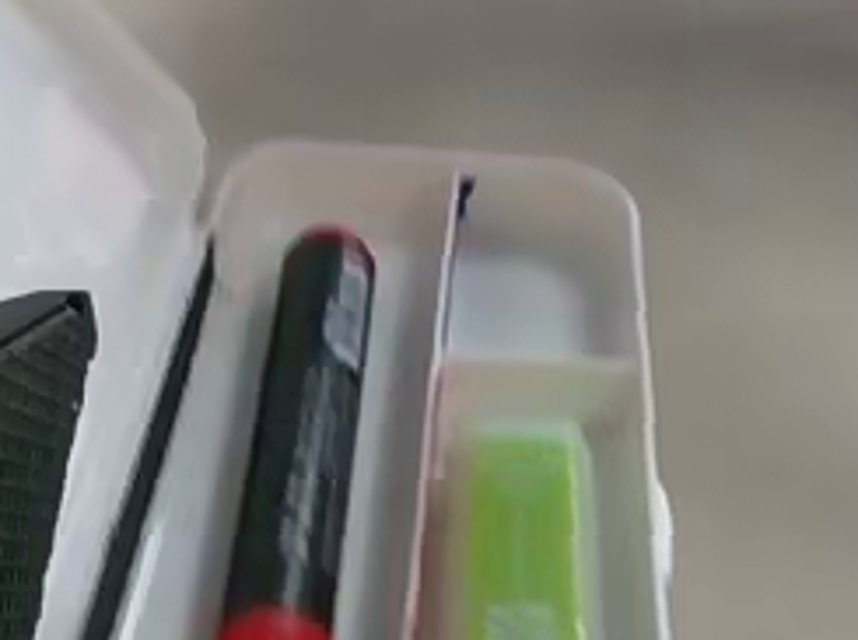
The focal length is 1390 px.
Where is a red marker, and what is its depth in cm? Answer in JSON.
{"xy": [285, 543], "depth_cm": 21.6}
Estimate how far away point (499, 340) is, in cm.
27.0
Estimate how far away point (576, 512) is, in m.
0.232
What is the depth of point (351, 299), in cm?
26.2
